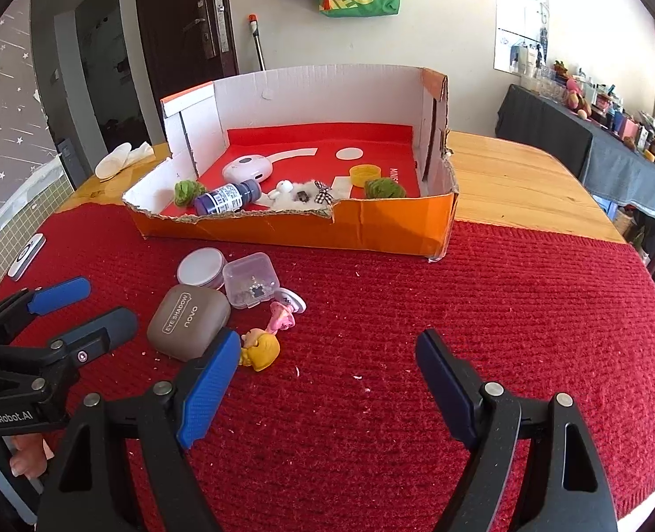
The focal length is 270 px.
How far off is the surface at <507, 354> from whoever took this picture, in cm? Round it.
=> 13 cm.
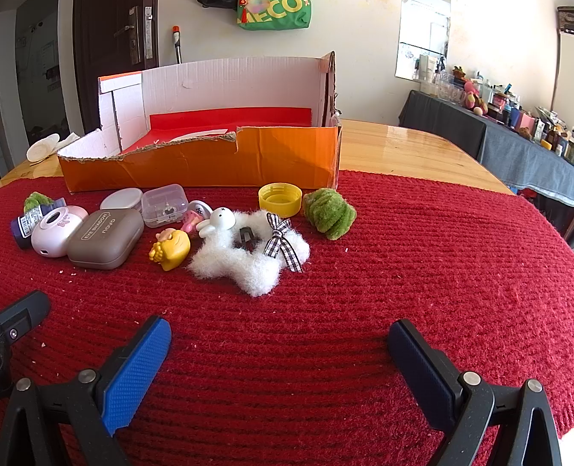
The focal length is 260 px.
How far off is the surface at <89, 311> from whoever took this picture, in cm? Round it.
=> 11 cm.
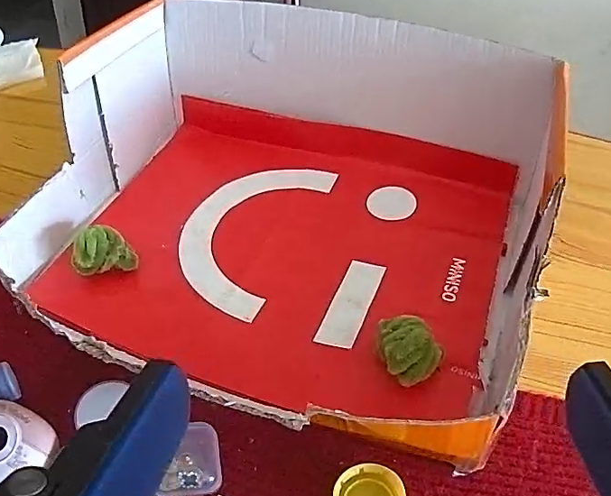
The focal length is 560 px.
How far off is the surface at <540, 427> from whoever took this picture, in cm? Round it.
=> 25 cm.
